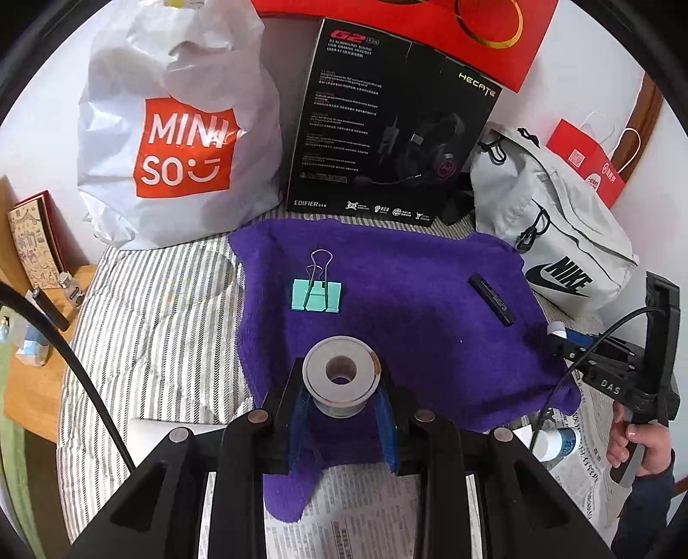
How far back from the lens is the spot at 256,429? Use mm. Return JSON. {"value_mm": 68}
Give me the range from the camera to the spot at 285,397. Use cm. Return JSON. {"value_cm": 8.7}
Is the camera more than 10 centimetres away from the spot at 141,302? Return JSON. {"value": true}
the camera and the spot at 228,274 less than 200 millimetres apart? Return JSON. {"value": false}
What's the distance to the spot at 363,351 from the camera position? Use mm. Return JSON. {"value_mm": 104}
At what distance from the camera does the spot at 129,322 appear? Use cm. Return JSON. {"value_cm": 18.4}
